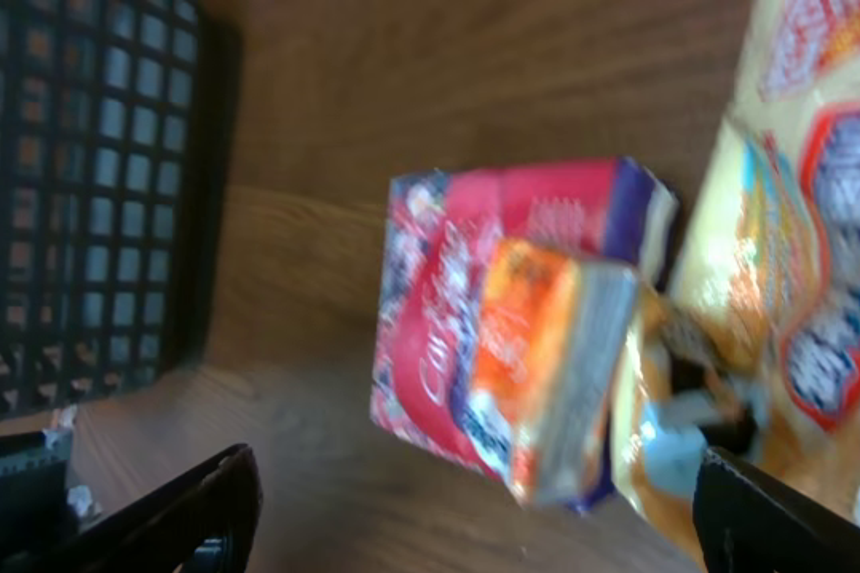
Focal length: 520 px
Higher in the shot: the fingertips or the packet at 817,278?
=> the packet at 817,278
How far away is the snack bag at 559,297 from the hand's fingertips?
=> 0.063 metres
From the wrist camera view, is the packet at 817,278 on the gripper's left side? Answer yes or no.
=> no
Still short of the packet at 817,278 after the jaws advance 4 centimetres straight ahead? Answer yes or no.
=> yes
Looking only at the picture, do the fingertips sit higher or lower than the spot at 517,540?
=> higher
